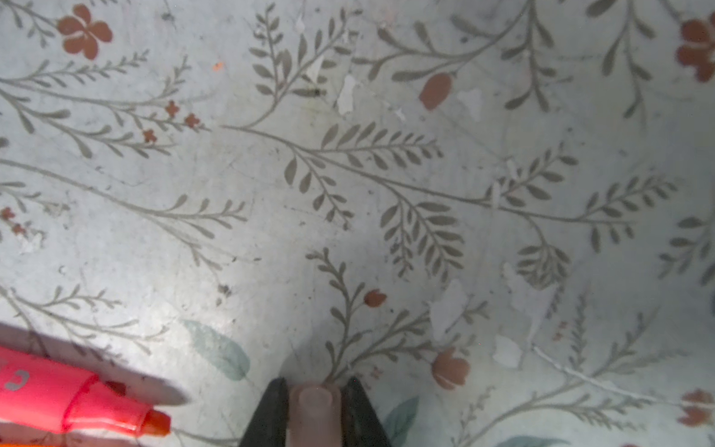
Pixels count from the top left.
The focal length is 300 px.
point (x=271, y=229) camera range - 8.9 centimeters
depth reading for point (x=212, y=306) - 8.8 centimeters
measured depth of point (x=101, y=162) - 8.0 centimeters
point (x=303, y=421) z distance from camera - 8.8 centimeters
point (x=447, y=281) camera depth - 9.8 centimeters
